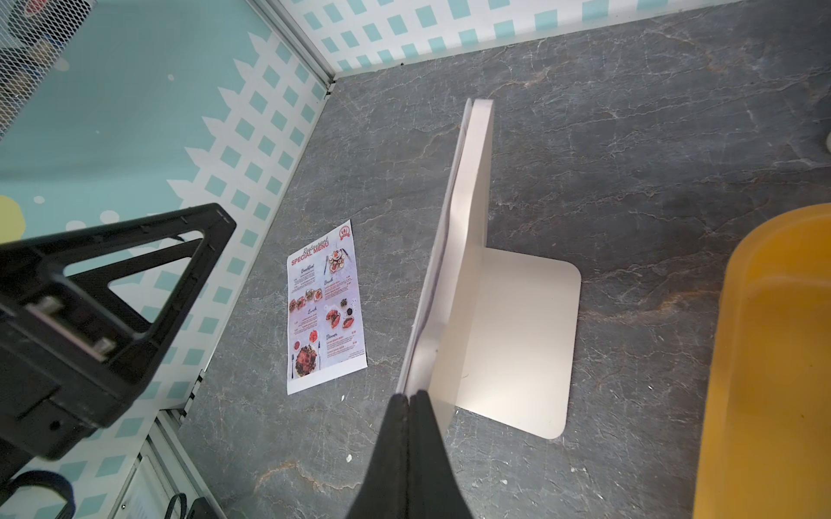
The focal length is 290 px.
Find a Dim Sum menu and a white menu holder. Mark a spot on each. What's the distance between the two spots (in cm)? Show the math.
Dim Sum menu: at (327, 350), depth ≈ 40.0 cm
White menu holder: at (489, 355), depth ≈ 29.5 cm
Gap in the image plane ≈ 19.6 cm
Depth gap = 40.0 - 29.5 = 10.5 cm
Total distance = √(gap in the image plane² + depth gap²) = √(19.6² + 10.5²) = 22.2 cm
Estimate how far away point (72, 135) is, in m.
0.403
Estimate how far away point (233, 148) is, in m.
0.569
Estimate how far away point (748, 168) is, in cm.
24.8
